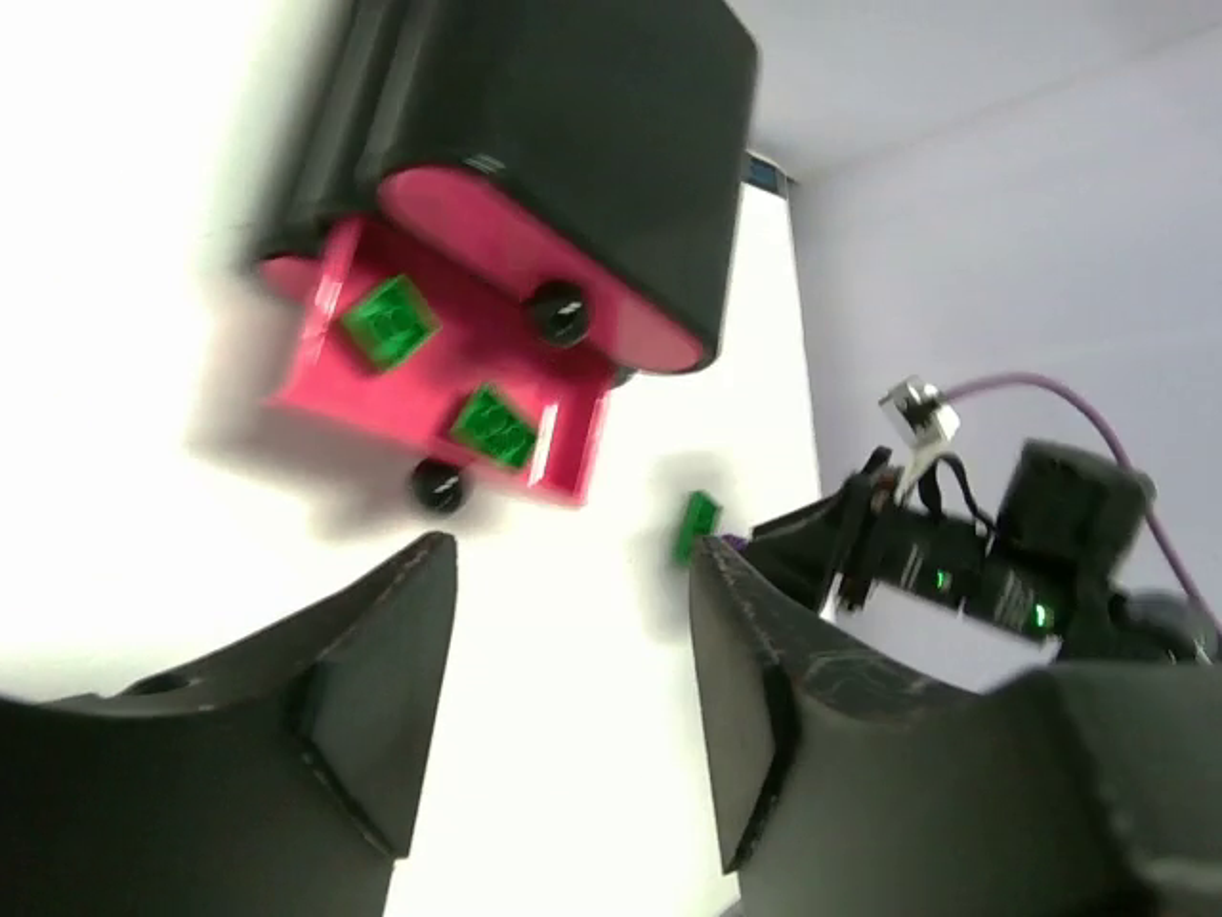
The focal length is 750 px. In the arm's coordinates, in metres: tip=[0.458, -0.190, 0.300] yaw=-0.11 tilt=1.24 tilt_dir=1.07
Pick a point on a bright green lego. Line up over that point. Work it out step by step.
Bright green lego: pixel (392, 323)
Going straight down, the gripper lands at: (126, 578)
Offset right in the picture ≈ 0.073 m
Offset up in the picture ≈ 0.118 m
Picture right, in the arm's axes = (cos(yaw), sin(yaw)) = (cos(-0.11), sin(-0.11)) = (0.994, -0.110)
Picture up, in the arm's axes = (-sin(yaw), cos(yaw)) = (0.110, 0.994)
Move = offset right * picture right + offset up * picture up = 0.073 * (0.994, -0.110) + 0.118 * (0.110, 0.994) = (0.086, 0.109) m
New position = tip + move = (0.458, -0.190) + (0.086, 0.109) = (0.544, -0.081) m
Length of the move = sqrt(0.086^2 + 0.109^2) = 0.139 m
Lined up before moving (within 0.02 m)? 0.139 >= 0.02, so no
